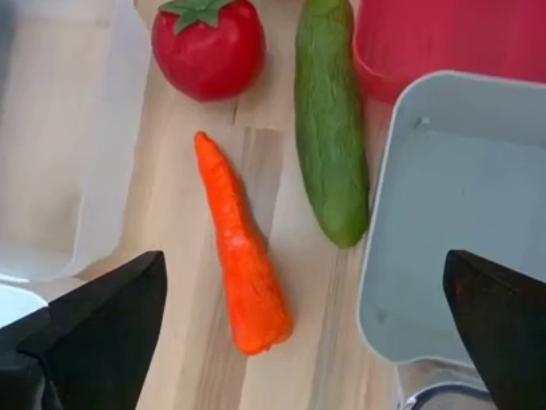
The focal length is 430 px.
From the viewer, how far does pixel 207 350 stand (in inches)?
11.39

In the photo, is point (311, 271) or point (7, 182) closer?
point (311, 271)

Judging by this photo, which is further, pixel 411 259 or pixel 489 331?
pixel 411 259

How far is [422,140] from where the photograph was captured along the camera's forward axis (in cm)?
27.6

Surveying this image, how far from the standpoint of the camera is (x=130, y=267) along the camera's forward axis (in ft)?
0.312

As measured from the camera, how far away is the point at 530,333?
3.06 inches

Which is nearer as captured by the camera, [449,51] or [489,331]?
[489,331]

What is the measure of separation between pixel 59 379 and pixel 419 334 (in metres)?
0.244

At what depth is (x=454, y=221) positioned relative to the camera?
27.3 centimetres

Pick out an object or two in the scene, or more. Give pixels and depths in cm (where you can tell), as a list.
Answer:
- green cucumber (329, 112): 24.7 cm
- red tomato (208, 44): 23.7 cm
- clear bin (10, 112)
- orange carrot (240, 254): 26.1 cm

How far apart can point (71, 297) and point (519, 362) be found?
0.276ft

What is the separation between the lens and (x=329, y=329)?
0.921 ft

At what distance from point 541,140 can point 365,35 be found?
0.411 feet

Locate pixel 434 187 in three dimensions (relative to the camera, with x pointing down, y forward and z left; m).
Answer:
(-0.011, 0.275, -0.102)

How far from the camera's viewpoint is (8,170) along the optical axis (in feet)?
1.026

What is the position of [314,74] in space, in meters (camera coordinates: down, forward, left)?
(-0.076, 0.252, -0.024)

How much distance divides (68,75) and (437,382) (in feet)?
0.998

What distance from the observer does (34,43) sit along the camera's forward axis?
1.031ft
